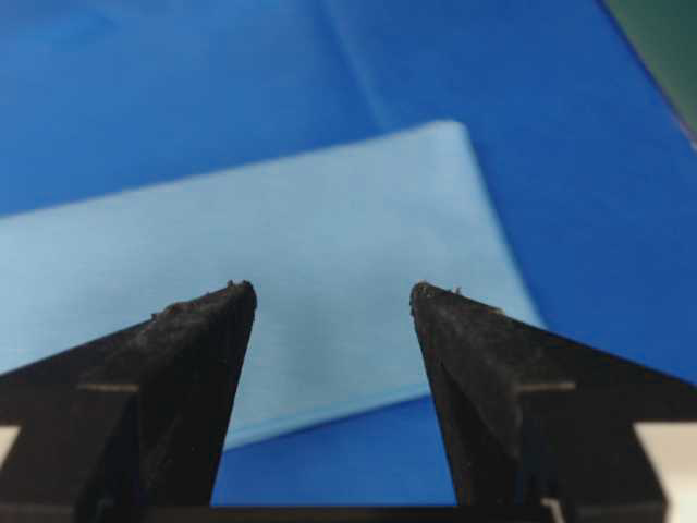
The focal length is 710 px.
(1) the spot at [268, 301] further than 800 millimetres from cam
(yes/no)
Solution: No
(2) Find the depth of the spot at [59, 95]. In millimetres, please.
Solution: 413 millimetres
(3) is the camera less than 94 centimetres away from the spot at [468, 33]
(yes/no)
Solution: Yes
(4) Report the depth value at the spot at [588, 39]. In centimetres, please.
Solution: 45.9 centimetres
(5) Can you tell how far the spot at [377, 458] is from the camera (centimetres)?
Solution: 30.8 centimetres
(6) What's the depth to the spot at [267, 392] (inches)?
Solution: 12.6 inches
